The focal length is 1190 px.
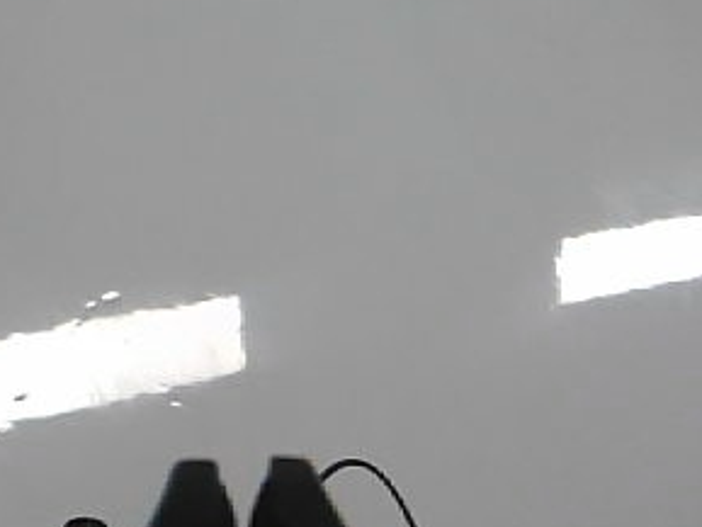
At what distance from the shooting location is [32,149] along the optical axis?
0.440m

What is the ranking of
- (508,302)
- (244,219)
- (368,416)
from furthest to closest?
(508,302), (244,219), (368,416)

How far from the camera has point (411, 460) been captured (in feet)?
1.412

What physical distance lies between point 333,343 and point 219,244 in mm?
57

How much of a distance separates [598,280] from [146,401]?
0.226 m

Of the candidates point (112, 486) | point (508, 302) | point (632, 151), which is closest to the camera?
point (112, 486)

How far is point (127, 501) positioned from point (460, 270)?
7.30 inches

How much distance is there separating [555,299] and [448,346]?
66 mm

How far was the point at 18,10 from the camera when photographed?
48.0 cm

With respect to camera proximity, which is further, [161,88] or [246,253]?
[161,88]

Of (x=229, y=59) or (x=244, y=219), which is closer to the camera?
(x=244, y=219)

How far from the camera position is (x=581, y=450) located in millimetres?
469

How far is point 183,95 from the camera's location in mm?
492

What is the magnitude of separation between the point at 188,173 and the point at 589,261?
186 mm

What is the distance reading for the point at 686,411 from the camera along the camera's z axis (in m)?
0.507

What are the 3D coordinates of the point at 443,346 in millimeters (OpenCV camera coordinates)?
(35, 32, 470)

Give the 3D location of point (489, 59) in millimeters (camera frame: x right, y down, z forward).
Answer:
(69, -102, 600)

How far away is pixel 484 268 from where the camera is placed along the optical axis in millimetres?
507

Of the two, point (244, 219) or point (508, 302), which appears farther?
point (508, 302)

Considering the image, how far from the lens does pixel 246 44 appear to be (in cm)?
52.9

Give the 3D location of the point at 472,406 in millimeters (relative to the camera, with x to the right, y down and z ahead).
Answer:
(45, 53, 458)

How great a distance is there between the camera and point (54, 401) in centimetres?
38.2

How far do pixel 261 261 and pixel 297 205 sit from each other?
3.7 centimetres
